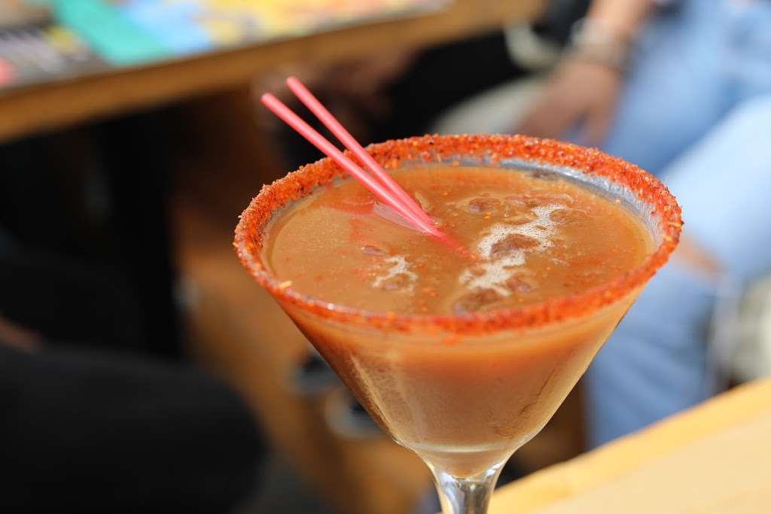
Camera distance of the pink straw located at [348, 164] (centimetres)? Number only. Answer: 36.5
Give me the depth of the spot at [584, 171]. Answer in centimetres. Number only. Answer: 38.1
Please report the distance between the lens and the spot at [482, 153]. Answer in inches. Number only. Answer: 15.5
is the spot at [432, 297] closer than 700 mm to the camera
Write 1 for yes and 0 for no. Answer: 1
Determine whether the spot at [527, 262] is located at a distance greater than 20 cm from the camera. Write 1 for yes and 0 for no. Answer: 1
